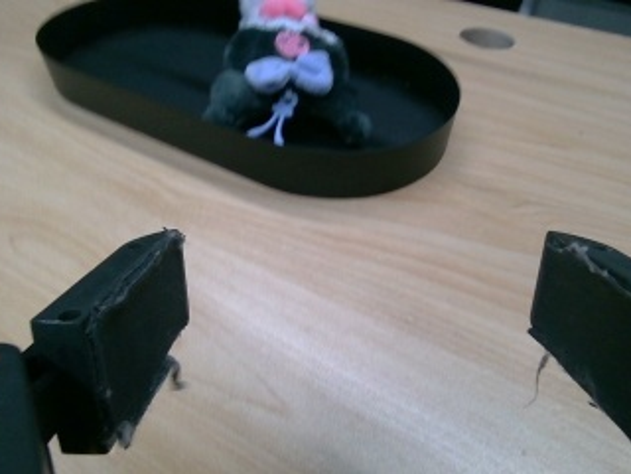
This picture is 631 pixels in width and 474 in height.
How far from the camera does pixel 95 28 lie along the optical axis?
0.337 meters

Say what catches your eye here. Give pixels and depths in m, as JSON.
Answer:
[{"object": "tray wall", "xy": [342, 168], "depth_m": 0.211}, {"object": "dark toy", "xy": [288, 83], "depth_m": 0.235}]

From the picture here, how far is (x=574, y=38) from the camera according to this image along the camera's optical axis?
399 mm

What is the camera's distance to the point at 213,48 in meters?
0.344

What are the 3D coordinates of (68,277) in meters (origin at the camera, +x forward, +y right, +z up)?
(0.185, -0.106, -0.017)

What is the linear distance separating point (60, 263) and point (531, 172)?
250 mm

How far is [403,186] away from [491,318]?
0.087 meters

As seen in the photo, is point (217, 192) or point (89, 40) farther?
point (89, 40)

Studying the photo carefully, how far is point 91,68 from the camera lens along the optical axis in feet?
1.031

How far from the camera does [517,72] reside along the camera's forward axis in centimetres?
34.3

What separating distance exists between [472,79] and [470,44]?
0.073m

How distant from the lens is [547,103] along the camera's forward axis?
12.04 inches

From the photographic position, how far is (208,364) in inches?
6.26

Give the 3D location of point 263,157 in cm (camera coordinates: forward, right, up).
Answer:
(21.7, -2.6, 4.0)

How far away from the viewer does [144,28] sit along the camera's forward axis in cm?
35.8

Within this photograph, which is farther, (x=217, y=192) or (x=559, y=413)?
(x=217, y=192)

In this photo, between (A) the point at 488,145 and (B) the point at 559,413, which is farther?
(A) the point at 488,145
